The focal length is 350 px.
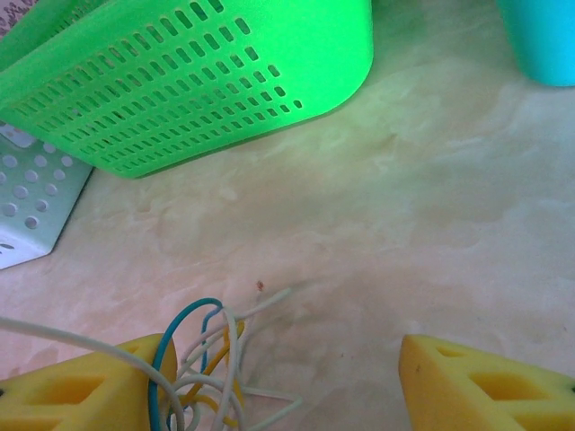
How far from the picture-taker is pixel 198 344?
147 millimetres

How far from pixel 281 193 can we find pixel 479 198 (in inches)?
3.41

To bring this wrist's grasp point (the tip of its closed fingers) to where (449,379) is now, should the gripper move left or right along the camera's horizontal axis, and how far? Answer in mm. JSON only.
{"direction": "right", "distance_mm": 31}

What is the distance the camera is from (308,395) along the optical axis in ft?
0.38

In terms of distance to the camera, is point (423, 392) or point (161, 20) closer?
point (423, 392)

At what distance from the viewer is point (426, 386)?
0.259 feet

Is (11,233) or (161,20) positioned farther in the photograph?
(11,233)

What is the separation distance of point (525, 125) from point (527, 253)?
55 mm

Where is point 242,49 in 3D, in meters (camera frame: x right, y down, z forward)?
(-0.019, -0.069, 0.144)

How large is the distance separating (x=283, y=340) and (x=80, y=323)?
129 mm

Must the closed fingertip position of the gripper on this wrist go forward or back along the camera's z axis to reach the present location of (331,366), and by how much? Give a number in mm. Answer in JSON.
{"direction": "forward", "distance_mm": 24}

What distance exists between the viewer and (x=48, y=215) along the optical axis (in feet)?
0.83

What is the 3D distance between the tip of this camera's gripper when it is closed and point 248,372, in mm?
45

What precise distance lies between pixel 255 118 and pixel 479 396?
6.23 inches

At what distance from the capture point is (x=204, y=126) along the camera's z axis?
7.49 inches

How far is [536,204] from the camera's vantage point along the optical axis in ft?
0.38

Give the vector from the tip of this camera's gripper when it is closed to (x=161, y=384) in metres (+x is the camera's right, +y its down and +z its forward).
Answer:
(-0.030, 0.003, -0.012)

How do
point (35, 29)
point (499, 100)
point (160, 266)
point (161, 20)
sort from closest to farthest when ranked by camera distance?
point (161, 20) < point (499, 100) < point (160, 266) < point (35, 29)

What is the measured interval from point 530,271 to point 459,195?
0.04 m

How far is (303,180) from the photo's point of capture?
173mm

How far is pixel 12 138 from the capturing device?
0.24 metres

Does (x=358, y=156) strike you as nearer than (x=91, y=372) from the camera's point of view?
No

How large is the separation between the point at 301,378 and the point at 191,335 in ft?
0.18

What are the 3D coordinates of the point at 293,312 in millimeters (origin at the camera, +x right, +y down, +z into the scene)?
(2, 36, 135)

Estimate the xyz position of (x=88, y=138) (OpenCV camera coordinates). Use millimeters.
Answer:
(-112, -45, 196)

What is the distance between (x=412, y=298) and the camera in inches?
4.61

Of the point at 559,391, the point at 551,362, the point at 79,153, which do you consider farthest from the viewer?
the point at 79,153
